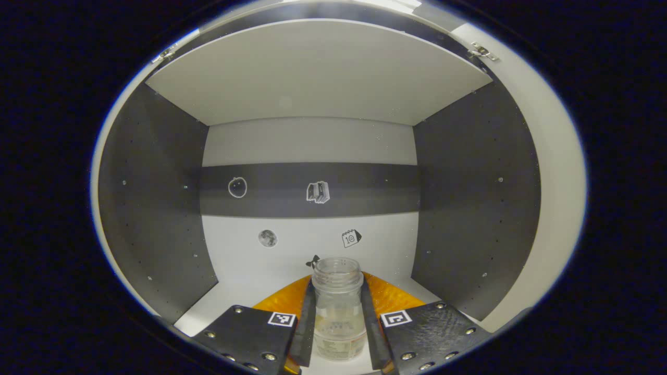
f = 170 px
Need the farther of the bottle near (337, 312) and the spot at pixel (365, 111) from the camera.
The spot at pixel (365, 111).
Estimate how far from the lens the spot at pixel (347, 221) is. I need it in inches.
13.3 inches.
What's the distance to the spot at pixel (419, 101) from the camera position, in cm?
23.8 centimeters.
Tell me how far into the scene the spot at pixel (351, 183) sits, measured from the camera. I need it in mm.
342 millimeters.
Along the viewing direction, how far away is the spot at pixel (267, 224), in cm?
31.3 centimeters.
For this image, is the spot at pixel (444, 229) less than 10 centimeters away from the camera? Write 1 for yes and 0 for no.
0
